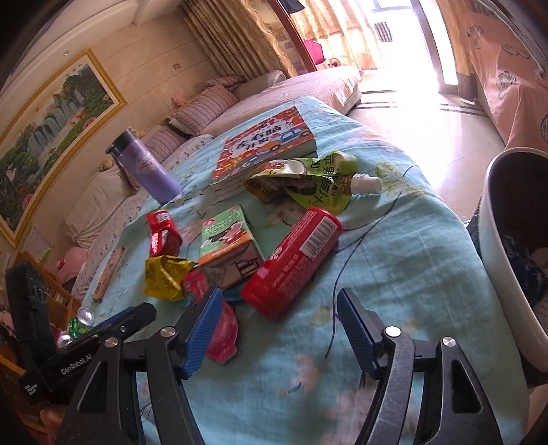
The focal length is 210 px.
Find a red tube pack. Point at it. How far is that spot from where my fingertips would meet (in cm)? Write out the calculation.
Where the fingertips would meet: pixel (280, 293), depth ≈ 12.9 cm
Red tube pack: pixel (288, 269), depth ≈ 14.3 cm
Ahead = object depth − fingertip depth = 14.3 − 12.9 = 1.4 cm
Right of the fingertips ≈ 0.6 cm
Down from the fingertips ≈ -1.3 cm
Straight-line distance = √(ahead² + right² + down²) = √(1.4² + 0.6² + (-1.3)²) = 2.0 cm
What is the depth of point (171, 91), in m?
1.825
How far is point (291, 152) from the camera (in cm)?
25.1
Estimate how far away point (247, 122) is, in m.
0.526
